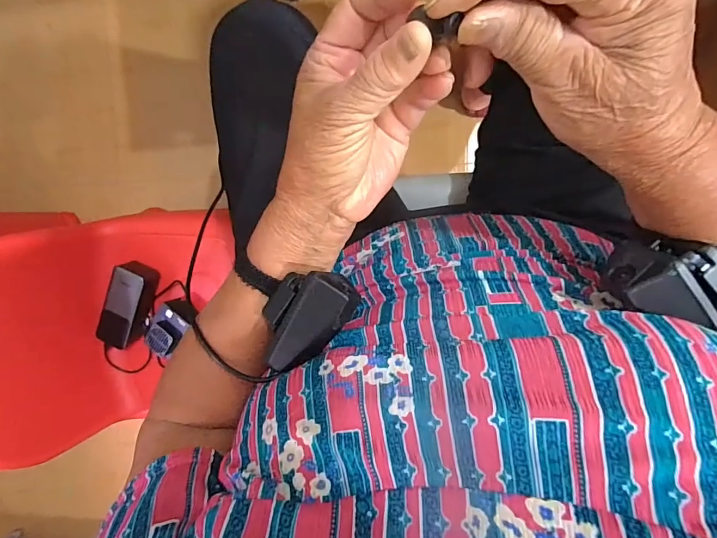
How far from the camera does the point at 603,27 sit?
0.574ft

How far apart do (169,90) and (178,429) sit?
89.1 cm

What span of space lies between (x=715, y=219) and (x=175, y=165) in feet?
3.325

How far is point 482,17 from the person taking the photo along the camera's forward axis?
176 mm

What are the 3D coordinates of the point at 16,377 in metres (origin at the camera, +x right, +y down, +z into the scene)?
(-0.512, 0.162, 0.565)

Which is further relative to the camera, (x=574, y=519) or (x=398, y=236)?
(x=398, y=236)

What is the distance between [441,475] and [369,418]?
0.133 ft

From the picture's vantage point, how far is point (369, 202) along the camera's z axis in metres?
0.254

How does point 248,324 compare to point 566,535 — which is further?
point 248,324

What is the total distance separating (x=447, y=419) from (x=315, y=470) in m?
0.067

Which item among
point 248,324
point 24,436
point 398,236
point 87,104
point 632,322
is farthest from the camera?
point 87,104

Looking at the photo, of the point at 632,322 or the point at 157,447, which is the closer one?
the point at 632,322

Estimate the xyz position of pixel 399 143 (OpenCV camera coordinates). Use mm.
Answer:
(24, -77, 258)

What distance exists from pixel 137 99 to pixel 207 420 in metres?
0.903

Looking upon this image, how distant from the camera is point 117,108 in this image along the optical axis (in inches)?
35.45

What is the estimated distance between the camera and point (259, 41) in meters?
0.432

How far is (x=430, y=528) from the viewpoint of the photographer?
169mm

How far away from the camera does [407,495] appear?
0.588 ft

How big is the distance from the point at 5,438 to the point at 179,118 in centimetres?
73.5

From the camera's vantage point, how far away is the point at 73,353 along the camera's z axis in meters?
0.658

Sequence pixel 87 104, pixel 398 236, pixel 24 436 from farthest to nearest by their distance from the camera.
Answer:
pixel 87 104, pixel 24 436, pixel 398 236

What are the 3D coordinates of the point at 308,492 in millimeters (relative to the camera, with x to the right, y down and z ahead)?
(-24, 102, 188)

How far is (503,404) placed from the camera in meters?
0.195
